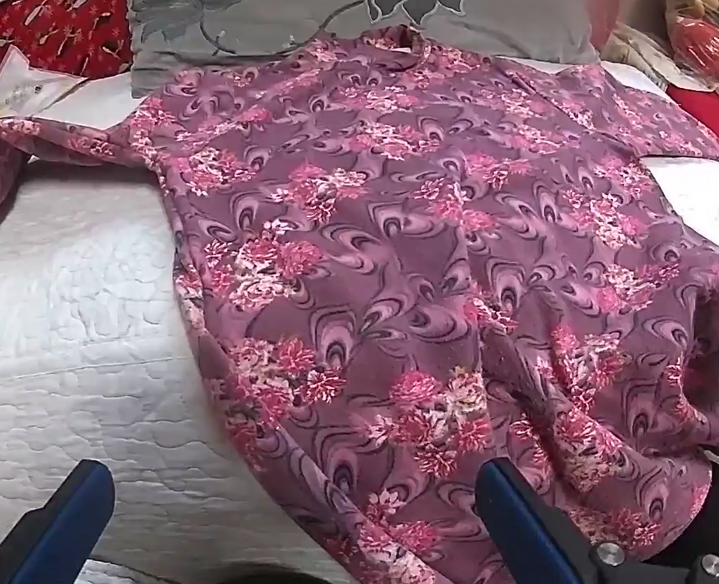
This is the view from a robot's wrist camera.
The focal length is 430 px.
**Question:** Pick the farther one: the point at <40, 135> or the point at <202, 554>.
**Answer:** the point at <40, 135>

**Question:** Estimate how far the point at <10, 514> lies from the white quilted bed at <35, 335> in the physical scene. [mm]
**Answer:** 121 mm

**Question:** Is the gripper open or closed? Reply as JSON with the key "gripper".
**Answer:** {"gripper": "open"}

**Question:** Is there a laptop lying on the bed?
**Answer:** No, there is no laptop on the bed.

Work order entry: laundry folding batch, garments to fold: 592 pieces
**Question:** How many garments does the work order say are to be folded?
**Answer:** The work order says 592 pieces are to be folded.

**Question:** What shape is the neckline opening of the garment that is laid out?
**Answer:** The neckline opening is rounded.

